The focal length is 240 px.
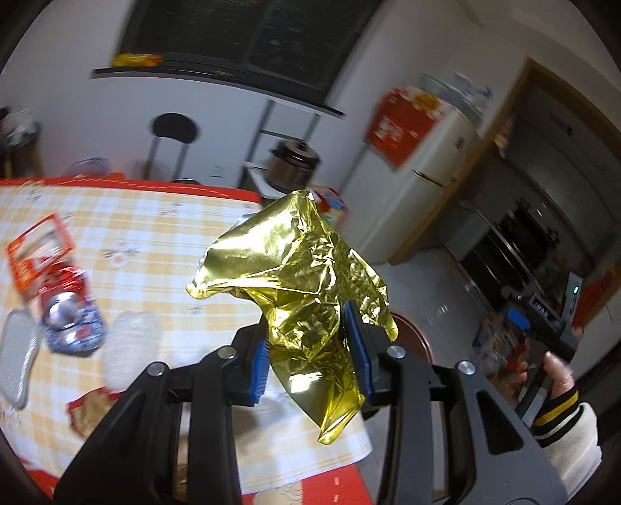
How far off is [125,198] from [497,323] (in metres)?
2.894

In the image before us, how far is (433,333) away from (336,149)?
1663 millimetres

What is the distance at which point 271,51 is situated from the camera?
1.052 m

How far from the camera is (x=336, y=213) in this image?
5.719ft

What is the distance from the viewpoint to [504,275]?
2294 millimetres

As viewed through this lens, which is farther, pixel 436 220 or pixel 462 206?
pixel 462 206

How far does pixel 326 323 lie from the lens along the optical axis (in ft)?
0.360

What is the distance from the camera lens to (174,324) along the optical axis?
305mm

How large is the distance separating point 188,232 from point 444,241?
318.1 centimetres

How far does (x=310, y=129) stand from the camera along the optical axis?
57.88 inches

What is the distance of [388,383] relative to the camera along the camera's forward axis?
67 millimetres

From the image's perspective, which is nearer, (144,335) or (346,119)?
(144,335)

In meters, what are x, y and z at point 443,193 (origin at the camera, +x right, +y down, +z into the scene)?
(1.041, -0.435, 1.633)

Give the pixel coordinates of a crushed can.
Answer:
(64, 306)

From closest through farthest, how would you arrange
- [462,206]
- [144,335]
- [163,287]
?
[144,335], [163,287], [462,206]

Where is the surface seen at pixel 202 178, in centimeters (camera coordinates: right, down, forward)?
(-70.6, -46.1, 139.2)

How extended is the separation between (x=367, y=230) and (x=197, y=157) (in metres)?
1.246

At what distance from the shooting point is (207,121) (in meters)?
1.115
